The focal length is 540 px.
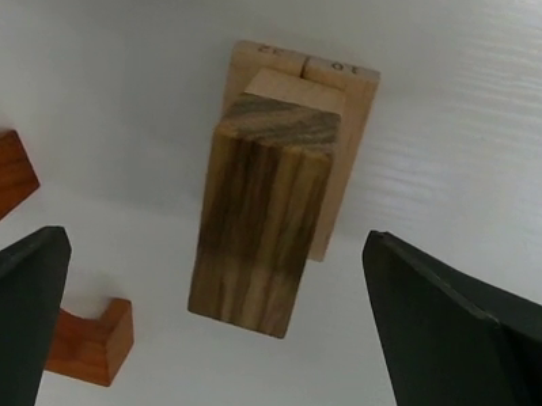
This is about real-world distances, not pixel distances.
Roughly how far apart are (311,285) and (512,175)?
0.298 feet

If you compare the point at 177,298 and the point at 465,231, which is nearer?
the point at 465,231

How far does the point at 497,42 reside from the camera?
0.174 metres

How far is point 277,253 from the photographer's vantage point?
0.141 m

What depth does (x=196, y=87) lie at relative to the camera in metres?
0.201

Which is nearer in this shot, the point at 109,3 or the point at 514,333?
the point at 514,333

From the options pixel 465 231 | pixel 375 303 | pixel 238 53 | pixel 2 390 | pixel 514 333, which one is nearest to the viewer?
pixel 514 333

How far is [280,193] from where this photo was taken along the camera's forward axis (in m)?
0.132

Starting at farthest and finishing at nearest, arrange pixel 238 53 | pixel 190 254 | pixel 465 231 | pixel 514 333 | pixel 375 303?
pixel 190 254 → pixel 465 231 → pixel 238 53 → pixel 375 303 → pixel 514 333

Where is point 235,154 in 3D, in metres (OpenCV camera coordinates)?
(-0.009, -0.012, 0.129)

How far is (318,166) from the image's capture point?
0.127m

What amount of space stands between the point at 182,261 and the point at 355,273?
7.7 cm

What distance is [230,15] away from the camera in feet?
0.606

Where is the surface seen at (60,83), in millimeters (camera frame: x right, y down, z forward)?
(-87, -49, 211)

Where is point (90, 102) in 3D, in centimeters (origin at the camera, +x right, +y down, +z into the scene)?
(-7.5, -4.1, 21.3)

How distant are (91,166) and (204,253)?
0.107 meters

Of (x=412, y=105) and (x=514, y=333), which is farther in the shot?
(x=412, y=105)

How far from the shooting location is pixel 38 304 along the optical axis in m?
0.122

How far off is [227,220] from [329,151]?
32 mm

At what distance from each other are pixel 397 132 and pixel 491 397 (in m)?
0.123

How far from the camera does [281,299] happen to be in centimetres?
14.8

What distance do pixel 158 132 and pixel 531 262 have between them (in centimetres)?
15.2

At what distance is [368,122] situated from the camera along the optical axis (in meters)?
0.195
